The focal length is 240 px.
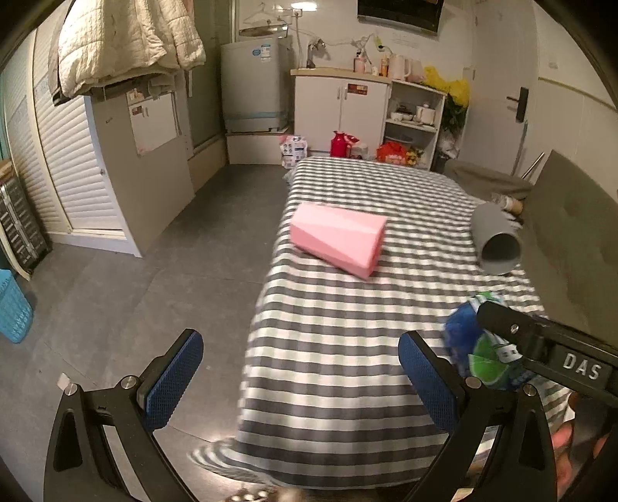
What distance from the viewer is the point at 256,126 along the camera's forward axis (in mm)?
1655

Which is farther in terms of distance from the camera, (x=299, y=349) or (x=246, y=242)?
(x=246, y=242)

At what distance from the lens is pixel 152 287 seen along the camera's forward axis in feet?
2.922

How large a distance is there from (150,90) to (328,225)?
1189mm

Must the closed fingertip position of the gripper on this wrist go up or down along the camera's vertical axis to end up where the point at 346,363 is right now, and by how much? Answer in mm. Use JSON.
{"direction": "down", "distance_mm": 49}

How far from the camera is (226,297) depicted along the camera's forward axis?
881 millimetres

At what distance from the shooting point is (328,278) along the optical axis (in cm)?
25.6

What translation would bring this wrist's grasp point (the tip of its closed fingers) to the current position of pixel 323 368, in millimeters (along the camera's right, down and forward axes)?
(20, 52, 53)

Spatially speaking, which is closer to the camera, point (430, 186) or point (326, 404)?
point (326, 404)

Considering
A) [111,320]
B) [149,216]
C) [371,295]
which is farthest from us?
[149,216]

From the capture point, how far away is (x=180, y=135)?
1152mm

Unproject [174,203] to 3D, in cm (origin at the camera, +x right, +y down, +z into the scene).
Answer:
(-74.3, -36.1, 124.3)

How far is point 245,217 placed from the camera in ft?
4.156

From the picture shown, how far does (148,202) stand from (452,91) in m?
2.373

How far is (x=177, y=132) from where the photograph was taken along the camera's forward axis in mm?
1114

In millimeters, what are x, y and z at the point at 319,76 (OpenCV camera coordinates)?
(151, -1419, 1385)

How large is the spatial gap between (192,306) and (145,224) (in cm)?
55.1

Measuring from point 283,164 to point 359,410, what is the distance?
6.204 ft

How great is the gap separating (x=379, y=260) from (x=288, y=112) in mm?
1897

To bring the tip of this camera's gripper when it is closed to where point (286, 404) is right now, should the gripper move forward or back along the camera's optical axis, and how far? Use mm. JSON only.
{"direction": "forward", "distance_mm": 30}

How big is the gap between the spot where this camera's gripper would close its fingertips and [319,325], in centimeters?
8.8

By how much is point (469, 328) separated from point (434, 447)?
0.341 feet

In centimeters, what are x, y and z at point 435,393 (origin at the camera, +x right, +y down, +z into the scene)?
(5.0, 4.7, 6.7)

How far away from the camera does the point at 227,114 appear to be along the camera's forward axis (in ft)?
5.236

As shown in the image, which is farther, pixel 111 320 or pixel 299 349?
pixel 111 320

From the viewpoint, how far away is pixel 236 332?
77.9cm

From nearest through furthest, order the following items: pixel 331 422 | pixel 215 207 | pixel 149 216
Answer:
pixel 331 422, pixel 149 216, pixel 215 207
